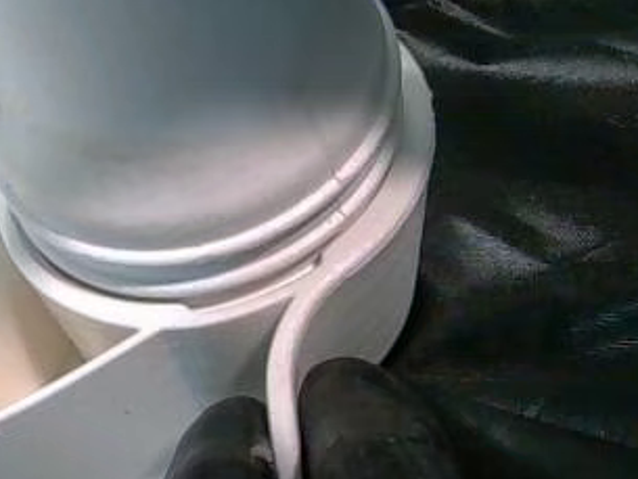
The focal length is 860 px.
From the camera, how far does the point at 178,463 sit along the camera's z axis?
7.7cm

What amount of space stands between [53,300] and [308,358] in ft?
0.104

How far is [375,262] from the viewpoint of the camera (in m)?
0.098

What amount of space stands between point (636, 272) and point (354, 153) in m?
0.050

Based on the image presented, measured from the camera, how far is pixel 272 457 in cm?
7.8

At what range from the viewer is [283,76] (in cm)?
8.3

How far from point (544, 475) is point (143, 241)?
0.181ft

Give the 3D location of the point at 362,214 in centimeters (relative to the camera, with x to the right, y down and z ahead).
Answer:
(0.5, -0.3, 9.8)

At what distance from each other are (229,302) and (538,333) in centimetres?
4.5

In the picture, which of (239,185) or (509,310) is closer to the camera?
(239,185)

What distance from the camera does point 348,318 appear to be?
0.102 m

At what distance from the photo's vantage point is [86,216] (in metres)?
0.089

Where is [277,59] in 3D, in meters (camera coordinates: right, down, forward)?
(-0.004, -0.017, 0.082)

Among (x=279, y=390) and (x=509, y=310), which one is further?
(x=509, y=310)

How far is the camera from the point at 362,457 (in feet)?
0.244

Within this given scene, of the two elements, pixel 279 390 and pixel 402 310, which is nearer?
pixel 279 390

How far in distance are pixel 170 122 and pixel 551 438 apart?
2.40 inches

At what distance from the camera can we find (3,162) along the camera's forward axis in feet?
0.299

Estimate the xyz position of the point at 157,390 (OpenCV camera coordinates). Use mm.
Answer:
(-19, 18, 101)

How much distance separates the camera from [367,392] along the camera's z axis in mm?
84

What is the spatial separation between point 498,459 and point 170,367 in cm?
4.2
